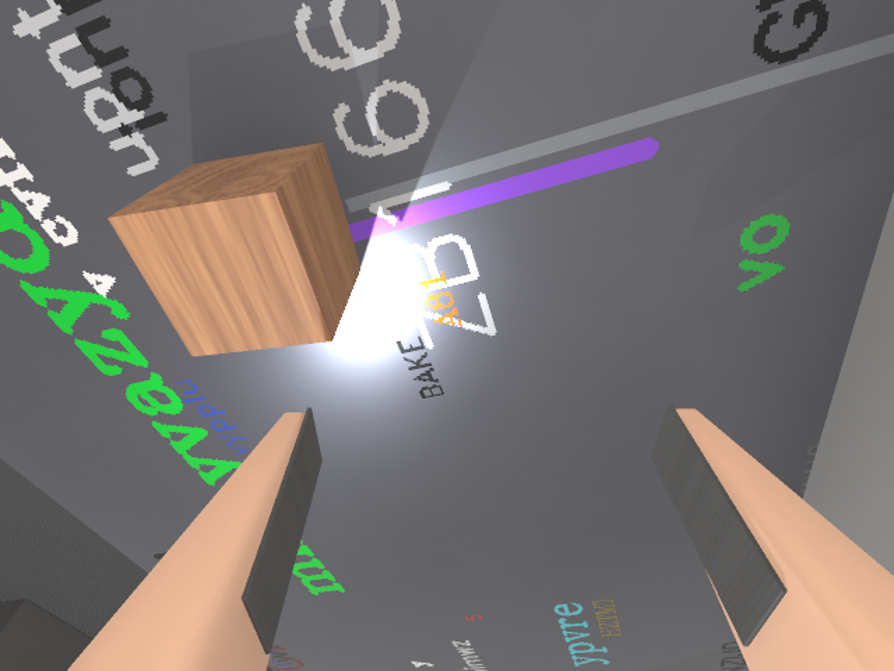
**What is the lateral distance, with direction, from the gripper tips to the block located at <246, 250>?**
5.0 cm to the left

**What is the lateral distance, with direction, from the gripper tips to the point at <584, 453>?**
4.4 cm to the right

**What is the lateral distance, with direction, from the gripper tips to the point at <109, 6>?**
8.2 cm to the left

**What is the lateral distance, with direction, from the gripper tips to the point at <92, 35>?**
8.8 cm to the left

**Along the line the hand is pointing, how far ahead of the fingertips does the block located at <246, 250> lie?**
1.6 cm

